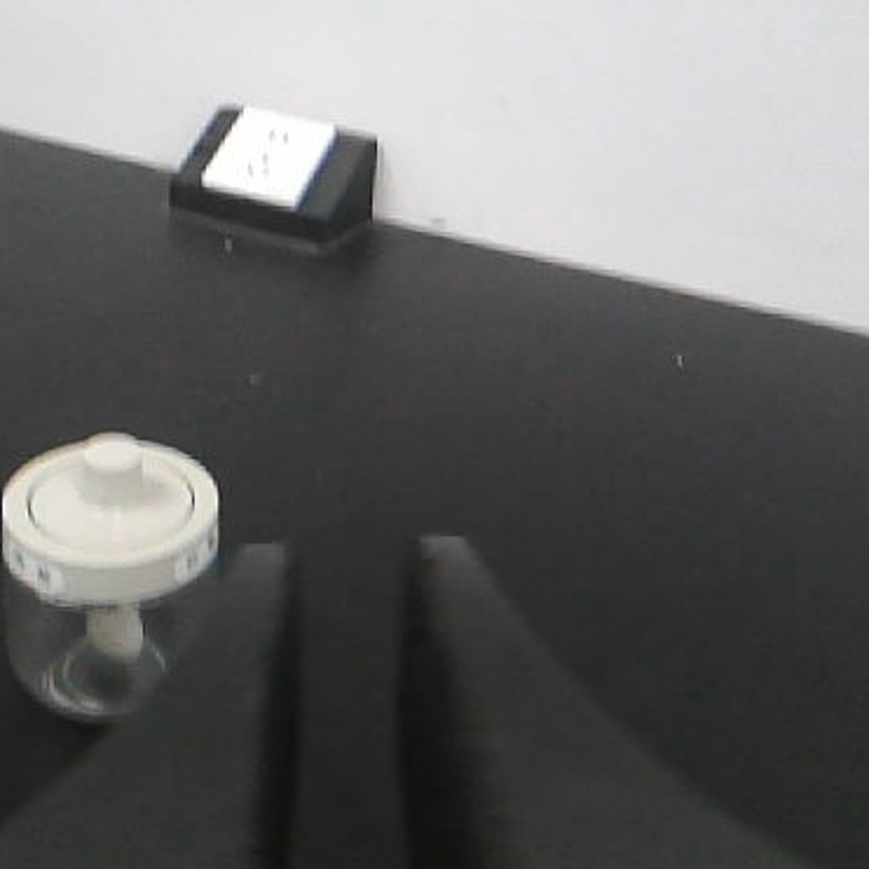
Query: How wide is the lid, for grasping purposes?
a: 115 millimeters b: 51 millimeters c: 34 millimeters d: 77 millimeters
Result: d
